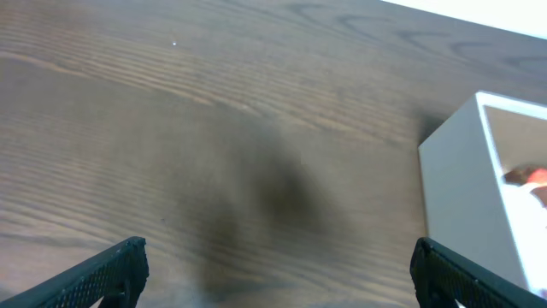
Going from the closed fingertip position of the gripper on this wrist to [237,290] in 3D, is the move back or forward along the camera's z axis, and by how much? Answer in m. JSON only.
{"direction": "forward", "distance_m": 0.150}

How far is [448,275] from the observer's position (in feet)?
0.246

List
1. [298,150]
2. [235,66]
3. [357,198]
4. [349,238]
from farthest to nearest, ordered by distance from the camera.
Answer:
1. [235,66]
2. [298,150]
3. [357,198]
4. [349,238]

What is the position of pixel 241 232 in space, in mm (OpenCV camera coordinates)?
(-34, 76, 271)

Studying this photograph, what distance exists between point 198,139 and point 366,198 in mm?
201

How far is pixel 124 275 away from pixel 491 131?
0.361 meters

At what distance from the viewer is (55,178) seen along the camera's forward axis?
273 mm

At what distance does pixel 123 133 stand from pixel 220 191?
0.429ft

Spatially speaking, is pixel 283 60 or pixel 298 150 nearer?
pixel 298 150

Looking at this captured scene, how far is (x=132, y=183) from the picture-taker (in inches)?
11.06

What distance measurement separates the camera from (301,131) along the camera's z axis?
1.131ft

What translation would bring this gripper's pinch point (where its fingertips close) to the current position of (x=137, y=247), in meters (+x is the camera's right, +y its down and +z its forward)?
(-0.044, -0.003, -0.005)

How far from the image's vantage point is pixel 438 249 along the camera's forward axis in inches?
3.22

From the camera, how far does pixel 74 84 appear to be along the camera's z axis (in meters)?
0.334

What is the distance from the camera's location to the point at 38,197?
0.858ft

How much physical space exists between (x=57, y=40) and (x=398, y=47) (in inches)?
20.00

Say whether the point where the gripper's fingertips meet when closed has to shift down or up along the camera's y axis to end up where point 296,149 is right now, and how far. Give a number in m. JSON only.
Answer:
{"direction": "up", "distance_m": 0.040}

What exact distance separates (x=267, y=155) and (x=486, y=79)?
0.398 metres

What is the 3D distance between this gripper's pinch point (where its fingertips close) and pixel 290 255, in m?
0.183

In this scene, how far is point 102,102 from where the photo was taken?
12.86 inches

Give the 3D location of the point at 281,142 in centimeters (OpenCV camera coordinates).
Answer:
(0.7, -1.4, 33.2)

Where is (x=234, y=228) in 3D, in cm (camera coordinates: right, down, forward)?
(-4.1, 7.3, 27.2)

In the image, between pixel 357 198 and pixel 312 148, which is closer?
pixel 357 198

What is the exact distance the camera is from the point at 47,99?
0.318 meters

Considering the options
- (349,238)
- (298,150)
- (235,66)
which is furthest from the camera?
(235,66)

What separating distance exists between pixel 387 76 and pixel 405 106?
0.059m
